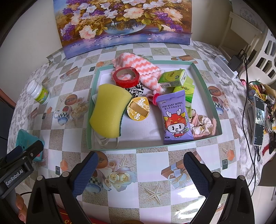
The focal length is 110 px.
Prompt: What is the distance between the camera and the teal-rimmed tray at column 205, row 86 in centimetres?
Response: approximately 23.2 centimetres

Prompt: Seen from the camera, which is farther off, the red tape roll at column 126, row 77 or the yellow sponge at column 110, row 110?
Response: the red tape roll

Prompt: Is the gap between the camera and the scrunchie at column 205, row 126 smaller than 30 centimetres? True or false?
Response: true

